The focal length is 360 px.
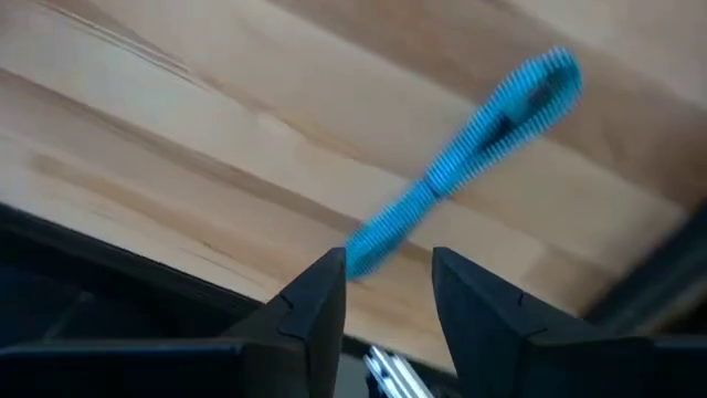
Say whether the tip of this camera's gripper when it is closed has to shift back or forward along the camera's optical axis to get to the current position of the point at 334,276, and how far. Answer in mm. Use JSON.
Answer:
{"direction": "back", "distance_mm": 26}

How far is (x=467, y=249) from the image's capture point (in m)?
0.24

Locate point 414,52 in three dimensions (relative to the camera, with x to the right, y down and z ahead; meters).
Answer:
(0.027, -0.074, 0.177)

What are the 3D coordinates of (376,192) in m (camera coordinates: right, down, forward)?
(0.009, -0.005, 0.220)

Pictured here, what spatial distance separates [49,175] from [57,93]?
61 mm

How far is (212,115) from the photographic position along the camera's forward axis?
201mm

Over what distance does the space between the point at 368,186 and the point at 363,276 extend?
0.07 m

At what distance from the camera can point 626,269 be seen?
238 millimetres

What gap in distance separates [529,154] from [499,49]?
0.201 feet

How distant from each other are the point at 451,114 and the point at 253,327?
0.533ft

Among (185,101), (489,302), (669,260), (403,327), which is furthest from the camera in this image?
(403,327)

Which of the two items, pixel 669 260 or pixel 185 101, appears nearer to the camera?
pixel 185 101

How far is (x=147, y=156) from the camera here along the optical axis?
0.22 meters

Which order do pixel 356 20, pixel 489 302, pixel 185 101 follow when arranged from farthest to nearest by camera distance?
pixel 185 101 → pixel 356 20 → pixel 489 302

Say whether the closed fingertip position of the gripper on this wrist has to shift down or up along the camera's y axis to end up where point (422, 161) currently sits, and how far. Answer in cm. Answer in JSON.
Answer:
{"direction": "up", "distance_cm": 4.1}

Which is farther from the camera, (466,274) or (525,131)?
(525,131)

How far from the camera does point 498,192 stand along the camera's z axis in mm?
214

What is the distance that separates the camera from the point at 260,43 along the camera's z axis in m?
0.18

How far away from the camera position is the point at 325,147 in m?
0.21

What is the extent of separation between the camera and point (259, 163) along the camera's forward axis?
21.4 cm

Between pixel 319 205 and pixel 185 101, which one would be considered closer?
pixel 185 101

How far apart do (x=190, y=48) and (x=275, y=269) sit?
15.0cm

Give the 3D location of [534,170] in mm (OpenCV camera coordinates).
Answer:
(100, -17, 205)

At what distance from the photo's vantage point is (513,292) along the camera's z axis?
73 mm

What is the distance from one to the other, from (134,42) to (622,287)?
0.34 m

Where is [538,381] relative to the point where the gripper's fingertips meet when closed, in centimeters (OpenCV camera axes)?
(1.6, 0.9, -5.5)

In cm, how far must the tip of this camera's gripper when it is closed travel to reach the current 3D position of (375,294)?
16.2
